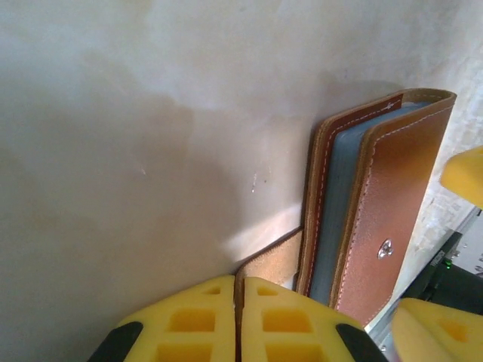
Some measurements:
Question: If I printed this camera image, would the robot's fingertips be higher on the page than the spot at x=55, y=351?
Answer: yes

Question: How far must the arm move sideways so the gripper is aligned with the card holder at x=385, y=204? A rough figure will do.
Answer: 5 cm to the right

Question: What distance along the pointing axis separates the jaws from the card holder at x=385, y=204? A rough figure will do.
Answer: 2 cm

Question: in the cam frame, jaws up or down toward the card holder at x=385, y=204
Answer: up

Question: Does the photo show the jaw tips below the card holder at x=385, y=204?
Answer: yes

